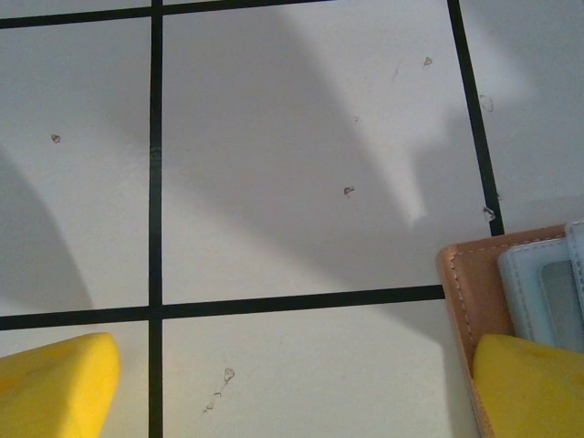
The spot at (568, 33) is at a depth of 115 mm.
A straight line from the spot at (48, 66) to the spot at (55, 292) would be 75 mm long.
Looking through the camera, the spot at (295, 212) is about 107 mm away.
From the viewpoint of this photo, the spot at (55, 292) is 104 mm away.
The z-distance from the camera to the spot at (358, 196) is 107 mm.
The z-distance from the camera to the spot at (48, 66) is 119 mm.
The camera is separated from the spot at (391, 380) by 97 mm.
